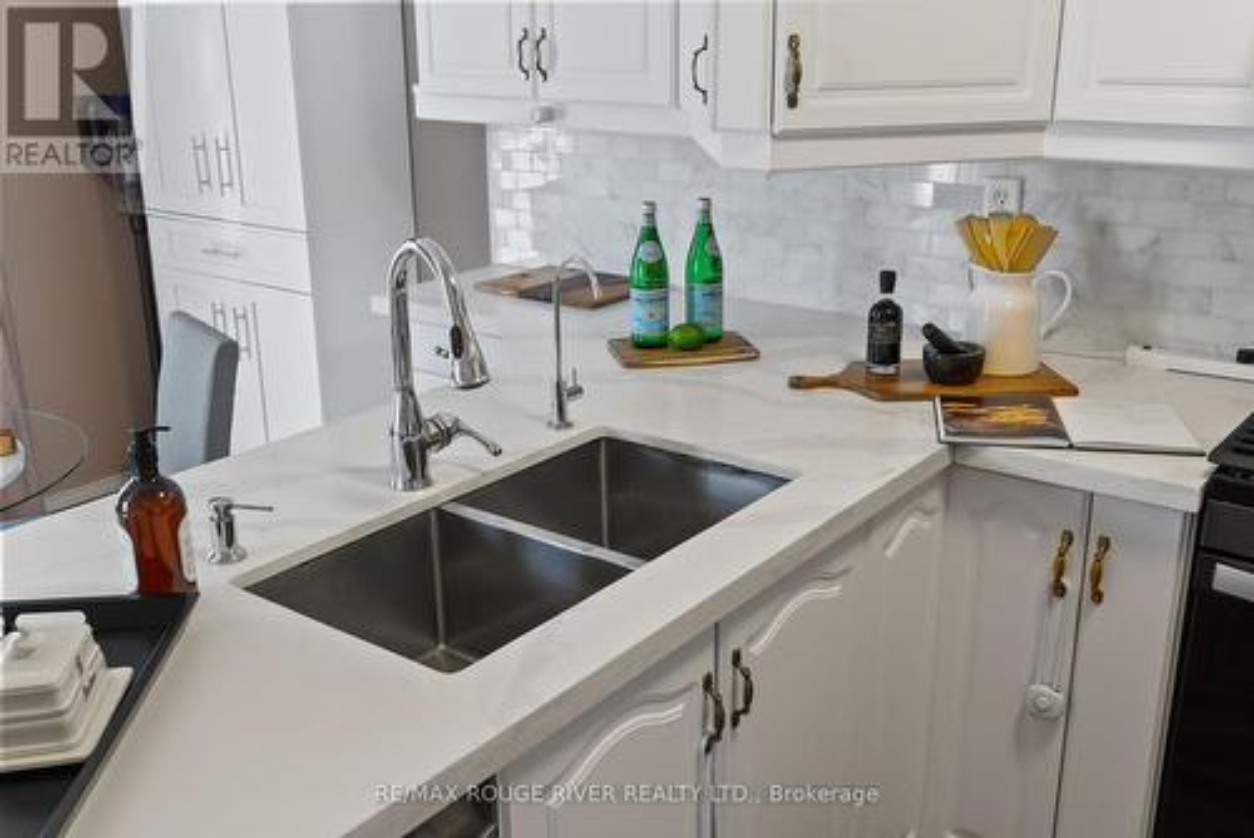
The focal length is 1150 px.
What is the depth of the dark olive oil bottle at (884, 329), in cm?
202.1
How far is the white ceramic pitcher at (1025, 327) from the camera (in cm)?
201.2
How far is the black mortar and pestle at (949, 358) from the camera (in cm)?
199.1
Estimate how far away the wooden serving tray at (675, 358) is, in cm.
219.9
